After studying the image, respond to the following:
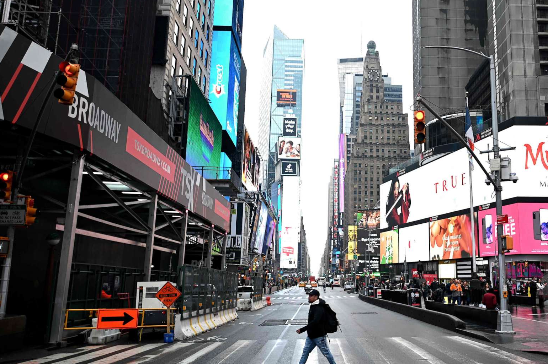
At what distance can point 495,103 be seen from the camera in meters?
18.9

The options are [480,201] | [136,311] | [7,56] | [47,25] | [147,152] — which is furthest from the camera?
[480,201]

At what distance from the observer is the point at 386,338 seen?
56.1 ft

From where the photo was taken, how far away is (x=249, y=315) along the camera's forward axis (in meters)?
30.9

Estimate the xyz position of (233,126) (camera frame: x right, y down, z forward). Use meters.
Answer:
(-5.91, -8.43, 80.45)

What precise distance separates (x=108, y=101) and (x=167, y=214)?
1326cm

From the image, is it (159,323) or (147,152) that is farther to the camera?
(147,152)

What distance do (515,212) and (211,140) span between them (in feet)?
126

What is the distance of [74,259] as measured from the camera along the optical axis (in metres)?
20.9

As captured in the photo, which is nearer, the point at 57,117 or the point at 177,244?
the point at 57,117

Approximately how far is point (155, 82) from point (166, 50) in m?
3.17

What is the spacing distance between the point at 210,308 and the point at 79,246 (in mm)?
6010

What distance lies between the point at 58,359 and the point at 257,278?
32657 millimetres

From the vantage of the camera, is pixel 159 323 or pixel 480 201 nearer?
pixel 159 323

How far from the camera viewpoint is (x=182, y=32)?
54.7 metres

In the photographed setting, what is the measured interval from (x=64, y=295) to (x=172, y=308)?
11.9 feet

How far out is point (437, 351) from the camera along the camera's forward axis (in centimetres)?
1358

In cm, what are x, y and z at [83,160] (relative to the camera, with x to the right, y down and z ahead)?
(-568, -64, 1645)

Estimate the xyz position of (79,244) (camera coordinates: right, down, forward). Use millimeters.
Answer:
(-7605, 2468, 21597)

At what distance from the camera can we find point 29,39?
46.5ft

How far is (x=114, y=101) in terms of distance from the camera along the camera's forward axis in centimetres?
1817

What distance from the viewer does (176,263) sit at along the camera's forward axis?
42194 mm

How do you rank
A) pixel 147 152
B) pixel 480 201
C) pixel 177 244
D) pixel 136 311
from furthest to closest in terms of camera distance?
pixel 480 201 > pixel 177 244 > pixel 147 152 > pixel 136 311
